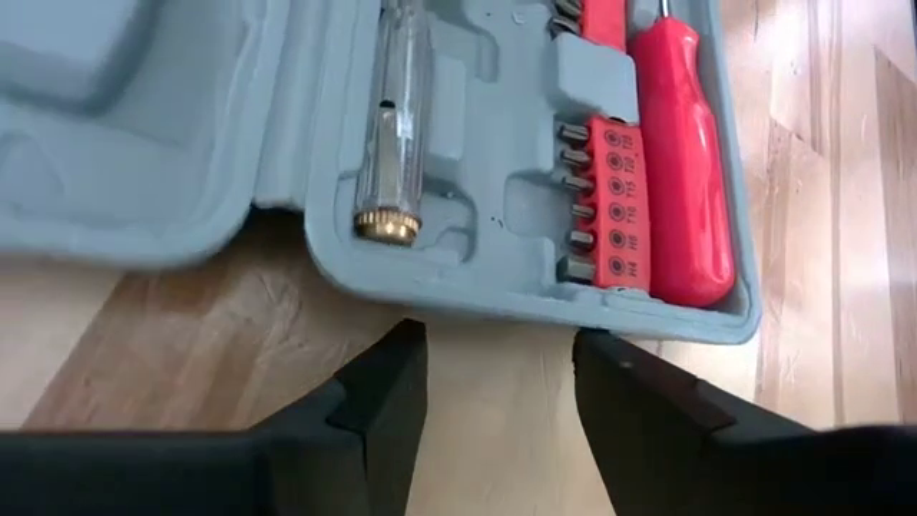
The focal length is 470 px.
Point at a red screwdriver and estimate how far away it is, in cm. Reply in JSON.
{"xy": [692, 263], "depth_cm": 11.1}
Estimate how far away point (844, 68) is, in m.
0.243
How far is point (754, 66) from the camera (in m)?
0.203
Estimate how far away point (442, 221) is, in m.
0.099
